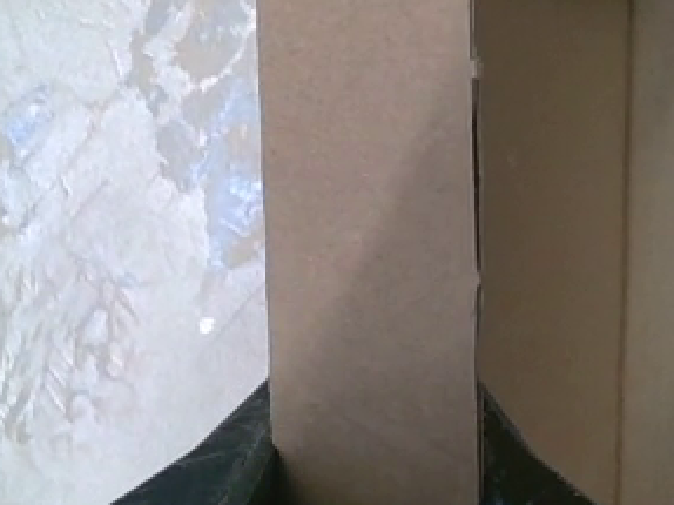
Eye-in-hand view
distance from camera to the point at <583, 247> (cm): 19
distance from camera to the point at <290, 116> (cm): 10
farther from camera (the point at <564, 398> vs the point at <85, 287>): point at <85, 287>
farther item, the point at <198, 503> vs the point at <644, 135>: point at <644, 135>
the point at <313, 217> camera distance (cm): 10
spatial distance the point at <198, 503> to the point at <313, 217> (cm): 3
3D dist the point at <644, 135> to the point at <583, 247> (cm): 4
